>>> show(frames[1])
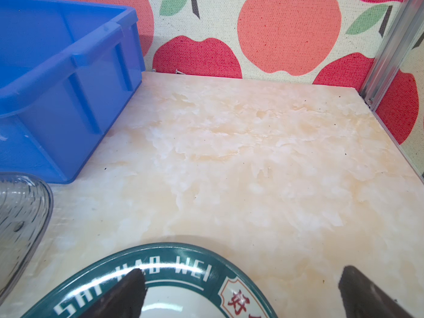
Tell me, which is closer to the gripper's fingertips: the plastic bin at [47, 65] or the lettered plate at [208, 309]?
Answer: lettered plate
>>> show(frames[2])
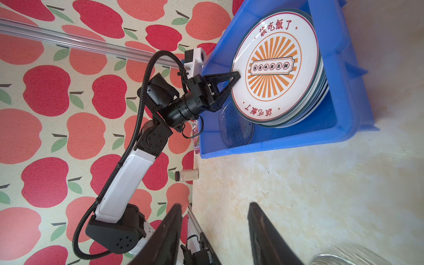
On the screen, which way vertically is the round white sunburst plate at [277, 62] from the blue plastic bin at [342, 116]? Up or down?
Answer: up
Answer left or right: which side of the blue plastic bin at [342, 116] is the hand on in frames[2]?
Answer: left
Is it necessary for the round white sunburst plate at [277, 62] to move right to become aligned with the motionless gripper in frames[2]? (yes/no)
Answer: No.
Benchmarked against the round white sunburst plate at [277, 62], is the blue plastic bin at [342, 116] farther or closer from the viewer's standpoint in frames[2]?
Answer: closer
